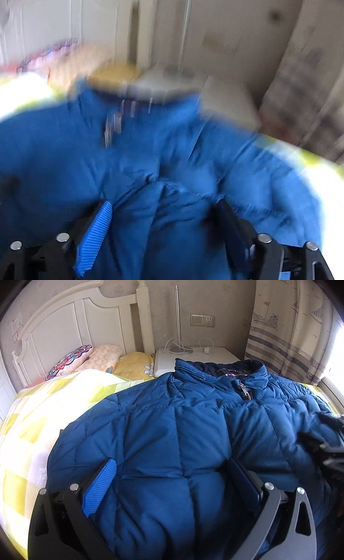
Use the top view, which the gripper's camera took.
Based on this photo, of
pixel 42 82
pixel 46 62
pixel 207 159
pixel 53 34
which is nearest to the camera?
pixel 207 159

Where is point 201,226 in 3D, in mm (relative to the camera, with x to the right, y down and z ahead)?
(20, 56, 103)

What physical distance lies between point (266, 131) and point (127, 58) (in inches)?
31.30

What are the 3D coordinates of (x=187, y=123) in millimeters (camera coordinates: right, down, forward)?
(19, -21, 213)

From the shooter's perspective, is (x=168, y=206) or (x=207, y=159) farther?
(x=207, y=159)

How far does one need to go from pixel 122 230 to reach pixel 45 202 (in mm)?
65

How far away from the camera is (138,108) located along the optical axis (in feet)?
0.718

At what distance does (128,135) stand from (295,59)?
67.7 cm

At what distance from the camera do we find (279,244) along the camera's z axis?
0.059m

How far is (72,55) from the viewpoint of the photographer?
0.706 metres

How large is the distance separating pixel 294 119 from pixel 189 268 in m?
0.686

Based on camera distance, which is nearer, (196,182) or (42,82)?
(196,182)

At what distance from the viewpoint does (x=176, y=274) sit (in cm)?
7.5

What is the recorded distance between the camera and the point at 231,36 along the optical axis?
74.3 centimetres

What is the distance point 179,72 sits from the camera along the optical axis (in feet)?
2.813

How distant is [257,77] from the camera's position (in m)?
0.843

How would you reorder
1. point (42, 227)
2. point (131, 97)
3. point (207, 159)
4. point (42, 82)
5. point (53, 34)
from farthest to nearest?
point (53, 34) → point (42, 82) → point (131, 97) → point (207, 159) → point (42, 227)

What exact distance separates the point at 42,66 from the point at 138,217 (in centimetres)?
84.5

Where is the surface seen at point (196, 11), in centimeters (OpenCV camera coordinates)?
(13.0, -64.2, 69.3)

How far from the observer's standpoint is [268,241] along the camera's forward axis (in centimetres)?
6.3

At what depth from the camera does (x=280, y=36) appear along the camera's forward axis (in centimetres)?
66.1

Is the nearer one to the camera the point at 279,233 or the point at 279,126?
the point at 279,233

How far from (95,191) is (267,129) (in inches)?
28.15
